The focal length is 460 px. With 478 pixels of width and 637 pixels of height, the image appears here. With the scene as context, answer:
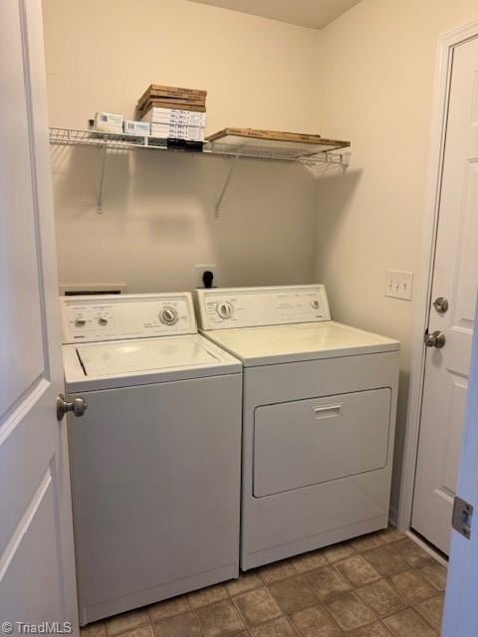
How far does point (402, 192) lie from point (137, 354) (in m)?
1.35

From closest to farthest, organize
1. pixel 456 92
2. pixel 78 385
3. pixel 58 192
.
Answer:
pixel 78 385, pixel 456 92, pixel 58 192

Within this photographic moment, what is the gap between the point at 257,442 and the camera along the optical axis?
1750 millimetres

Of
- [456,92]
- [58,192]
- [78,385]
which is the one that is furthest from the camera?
[58,192]

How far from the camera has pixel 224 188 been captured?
2402 mm

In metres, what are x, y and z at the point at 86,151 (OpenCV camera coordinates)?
(-0.72, -0.78, 2.14)

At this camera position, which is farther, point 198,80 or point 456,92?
point 198,80

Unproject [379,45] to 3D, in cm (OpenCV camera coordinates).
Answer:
(65, -126, 210)

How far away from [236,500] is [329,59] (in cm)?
227

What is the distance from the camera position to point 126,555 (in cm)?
161

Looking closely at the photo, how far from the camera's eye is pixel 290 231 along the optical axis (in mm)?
2646

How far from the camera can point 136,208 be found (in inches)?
89.4

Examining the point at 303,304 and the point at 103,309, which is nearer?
the point at 103,309

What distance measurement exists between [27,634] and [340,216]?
2.18 metres

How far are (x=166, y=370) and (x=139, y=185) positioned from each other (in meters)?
1.11

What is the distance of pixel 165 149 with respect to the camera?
87.4 inches

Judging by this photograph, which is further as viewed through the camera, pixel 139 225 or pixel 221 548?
pixel 139 225

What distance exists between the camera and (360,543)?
205cm

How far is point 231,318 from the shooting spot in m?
2.22

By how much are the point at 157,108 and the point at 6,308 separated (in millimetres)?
1466

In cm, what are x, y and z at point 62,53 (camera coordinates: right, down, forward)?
(-78, -118, 203)

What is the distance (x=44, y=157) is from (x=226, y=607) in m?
1.63

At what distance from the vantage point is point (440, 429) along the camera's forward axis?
192cm
